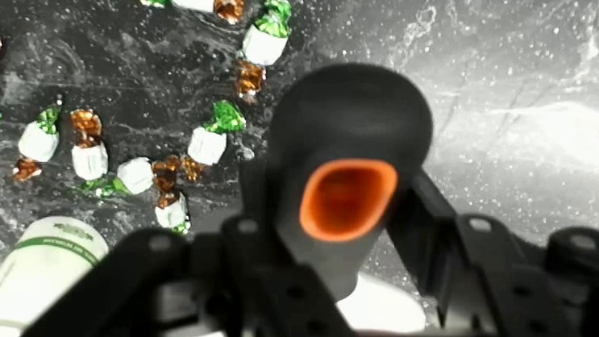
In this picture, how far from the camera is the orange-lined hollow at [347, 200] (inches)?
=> 6.0 inches
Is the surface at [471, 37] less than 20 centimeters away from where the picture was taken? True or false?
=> False
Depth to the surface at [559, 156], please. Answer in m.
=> 0.383 meters
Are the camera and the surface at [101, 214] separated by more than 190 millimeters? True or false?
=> True
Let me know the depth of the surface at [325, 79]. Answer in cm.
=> 14.3 centimeters
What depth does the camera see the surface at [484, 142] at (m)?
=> 0.374 meters
